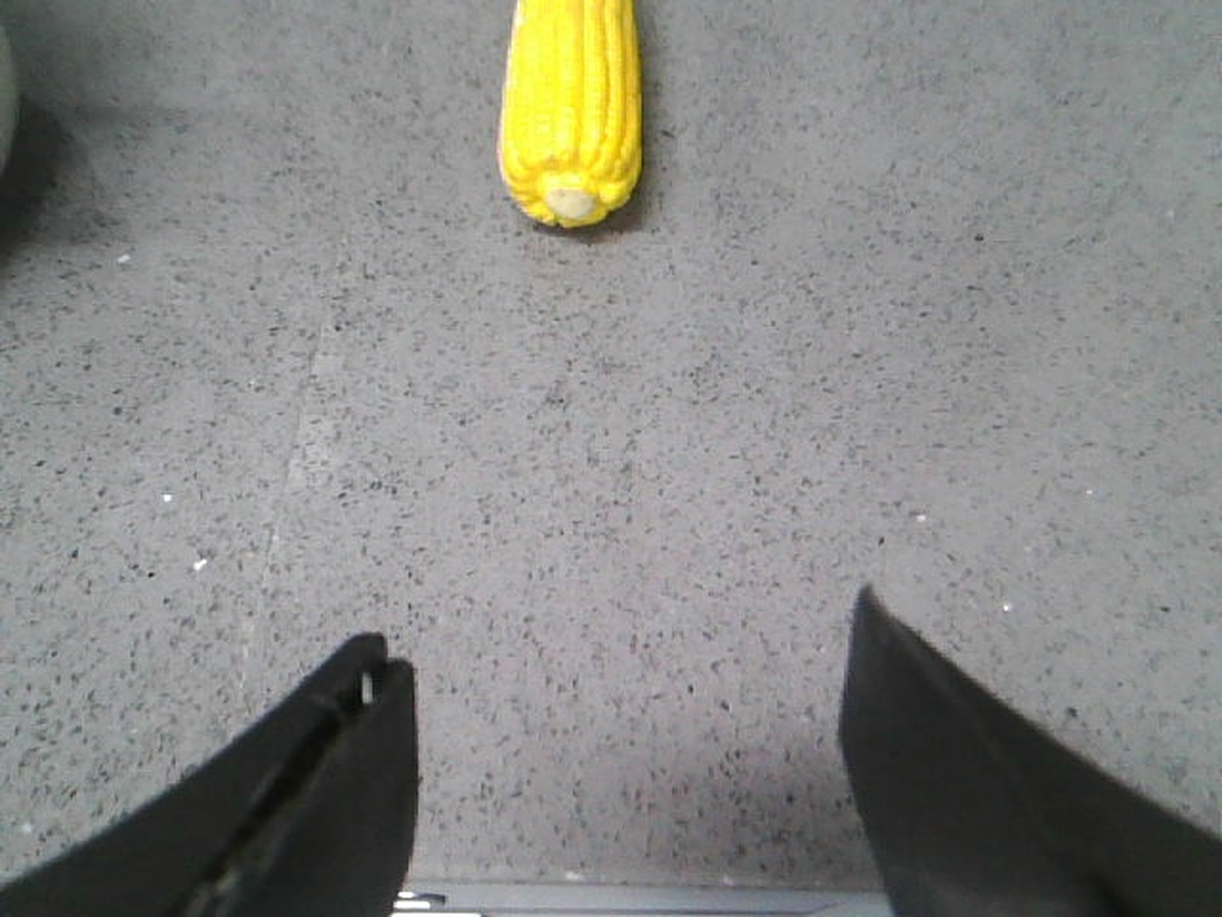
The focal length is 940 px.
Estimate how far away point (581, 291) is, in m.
0.340
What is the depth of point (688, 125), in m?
0.384
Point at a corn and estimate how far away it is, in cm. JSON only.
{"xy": [569, 106], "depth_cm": 32.7}
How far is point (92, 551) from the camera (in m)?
0.292
